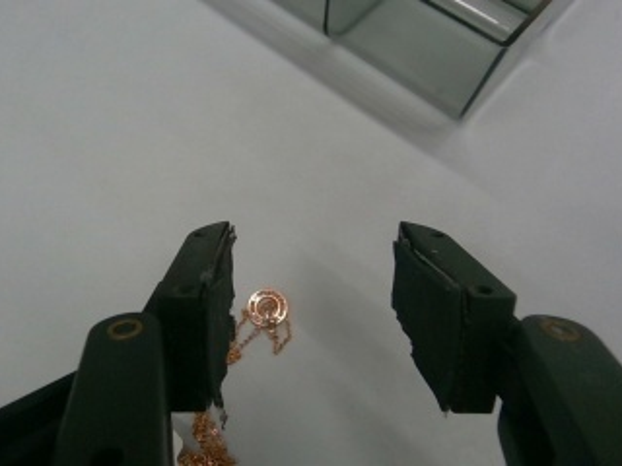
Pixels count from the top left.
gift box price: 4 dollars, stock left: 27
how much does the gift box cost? 4 dollars
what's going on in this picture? two dark gripper jaws are open over a white surface, with a rose gold chain and round pendant by the left one and a clear container at the top.
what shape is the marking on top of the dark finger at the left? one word ring
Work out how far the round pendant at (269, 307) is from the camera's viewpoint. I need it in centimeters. 13.8
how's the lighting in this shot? a bit dim and greyish
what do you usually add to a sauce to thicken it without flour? cornstarch mixed with cold water
